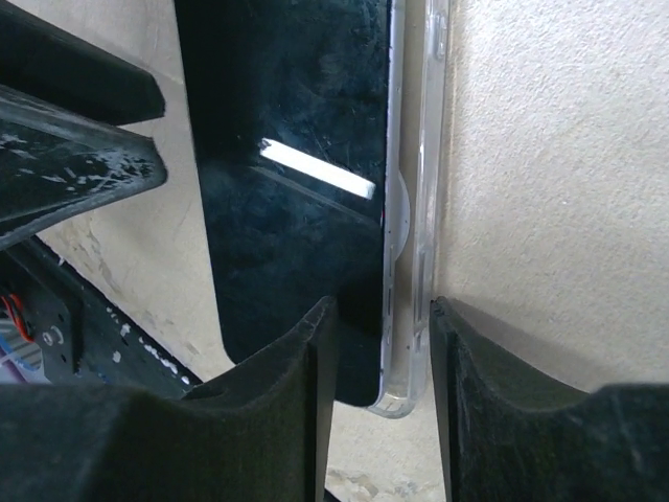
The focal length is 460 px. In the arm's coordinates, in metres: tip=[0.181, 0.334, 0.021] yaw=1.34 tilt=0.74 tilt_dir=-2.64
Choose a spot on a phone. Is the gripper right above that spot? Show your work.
Phone: at (293, 62)
Going straight down, the gripper lands at: (384, 304)
Error right in the picture ≈ -0.027 m
Error up in the picture ≈ 0.074 m
Picture right, in the arm's axes = (cos(yaw), sin(yaw)) = (cos(1.34), sin(1.34)) = (0.229, 0.973)
Picture up, in the arm's axes = (-sin(yaw), cos(yaw)) = (-0.973, 0.229)
Move = error right × picture right + error up × picture up = -0.027 × (0.229, 0.973) + 0.074 × (-0.973, 0.229) = (-0.078, -0.009) m
New position = tip + move = (0.181, 0.334) + (-0.078, -0.009) = (0.103, 0.325) m
Length of the move = √((-0.078)² + (-0.009)²) = 0.079 m
Lined up (within 0.02 m)? 0.079 ≥ 0.02, so no
